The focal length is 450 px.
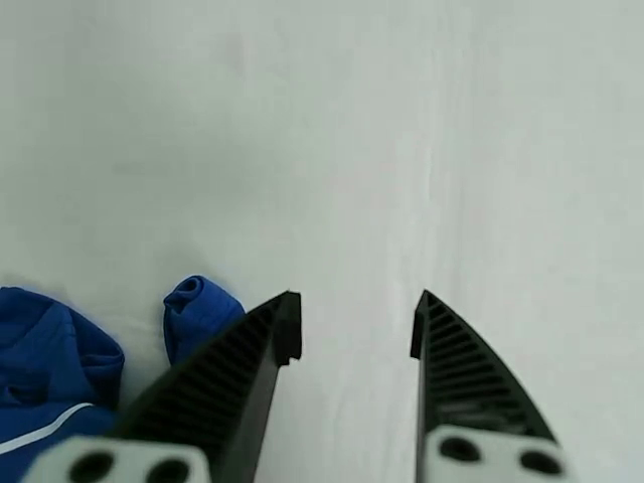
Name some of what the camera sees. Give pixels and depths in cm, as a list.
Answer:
- crumpled blue shirt (50,352): 23.2 cm

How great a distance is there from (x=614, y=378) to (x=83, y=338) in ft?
0.865

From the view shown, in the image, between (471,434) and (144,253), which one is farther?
(144,253)

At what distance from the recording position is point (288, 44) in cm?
23.0

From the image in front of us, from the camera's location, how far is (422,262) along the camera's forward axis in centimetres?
22.3

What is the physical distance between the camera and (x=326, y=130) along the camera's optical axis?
0.228m

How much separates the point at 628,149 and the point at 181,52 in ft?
0.729

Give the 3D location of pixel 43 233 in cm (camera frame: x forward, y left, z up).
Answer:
(25.6, 15.6, 0.5)

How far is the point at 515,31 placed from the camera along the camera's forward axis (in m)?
0.212

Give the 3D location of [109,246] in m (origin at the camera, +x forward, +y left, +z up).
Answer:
(0.250, 0.116, -0.001)

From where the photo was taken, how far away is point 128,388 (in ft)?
0.821

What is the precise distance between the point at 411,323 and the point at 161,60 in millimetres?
188

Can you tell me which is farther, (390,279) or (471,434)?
(390,279)

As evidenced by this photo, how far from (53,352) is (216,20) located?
0.189m

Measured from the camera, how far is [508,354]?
0.217 m

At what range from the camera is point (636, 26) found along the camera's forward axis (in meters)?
0.204

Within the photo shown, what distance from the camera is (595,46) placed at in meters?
0.207

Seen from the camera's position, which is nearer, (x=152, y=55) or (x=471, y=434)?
(x=471, y=434)
